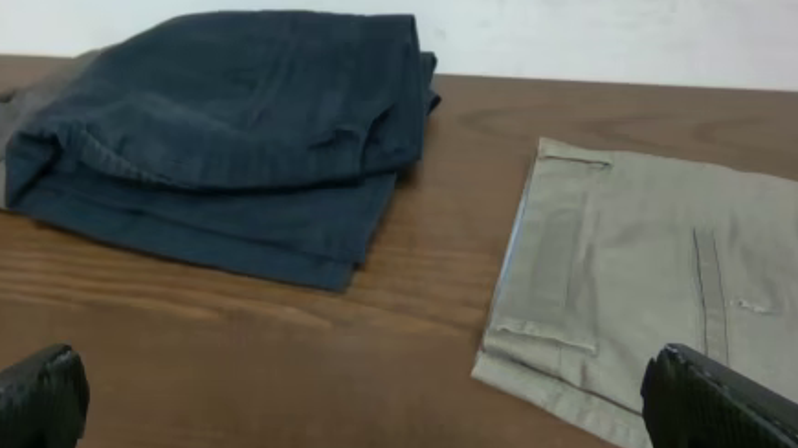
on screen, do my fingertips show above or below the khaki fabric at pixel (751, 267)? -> The fingertips appear below the khaki fabric at pixel (751, 267) in the photo.
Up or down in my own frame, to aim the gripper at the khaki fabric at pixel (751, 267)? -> Shift down.
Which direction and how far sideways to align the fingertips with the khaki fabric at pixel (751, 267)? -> 24 cm right or so.
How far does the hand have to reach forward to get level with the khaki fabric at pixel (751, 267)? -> 23 cm from the fingertips.
